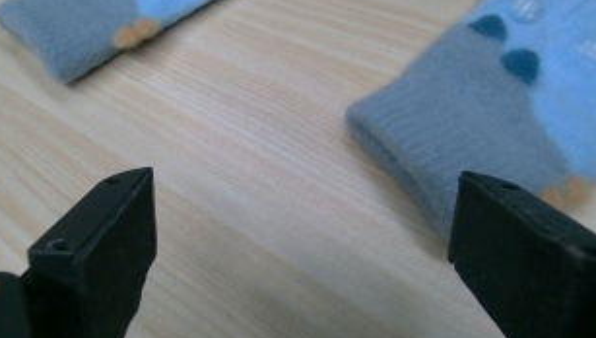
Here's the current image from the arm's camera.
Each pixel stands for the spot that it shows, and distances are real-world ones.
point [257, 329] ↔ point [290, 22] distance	126 millimetres.
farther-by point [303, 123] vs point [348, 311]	32 millimetres.
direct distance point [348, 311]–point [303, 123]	68 millimetres.
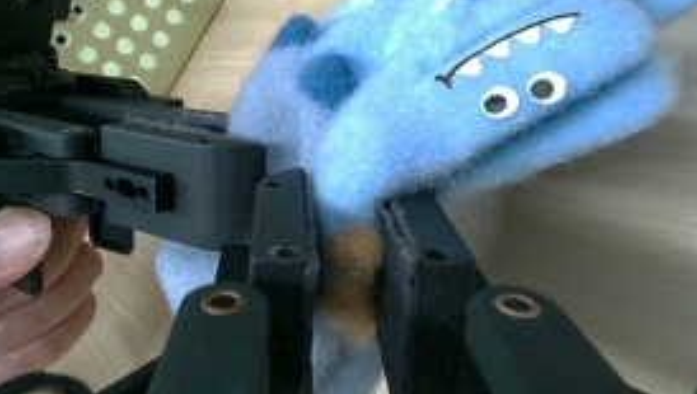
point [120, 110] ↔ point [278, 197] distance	91 millimetres.
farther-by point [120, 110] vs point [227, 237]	58 millimetres.
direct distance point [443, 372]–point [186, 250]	66 millimetres.
